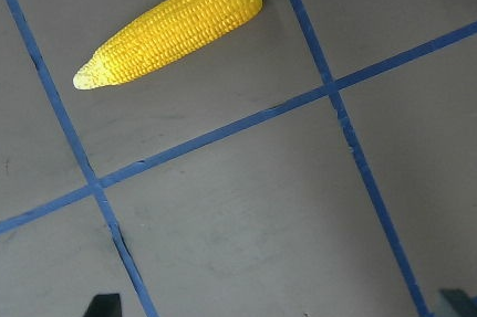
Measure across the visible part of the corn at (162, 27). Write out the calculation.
Real size ≈ 4.7 cm
Endpoints: (152, 9), (180, 58)
Size in the image = √((180 − 152)² + (58 − 9)²) = 56 px
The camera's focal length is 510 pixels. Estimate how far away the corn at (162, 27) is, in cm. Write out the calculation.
Depth = focal length × real size / size in the image = 510 × 4.7 / 56 = 42.8 cm
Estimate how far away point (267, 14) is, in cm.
46.6
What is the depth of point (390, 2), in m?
0.459
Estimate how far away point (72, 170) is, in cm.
48.5
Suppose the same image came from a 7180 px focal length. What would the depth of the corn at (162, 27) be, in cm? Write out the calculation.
Depth = focal length × real size / size in the image = 7180 × 4.7 / 56 = 602.6 cm
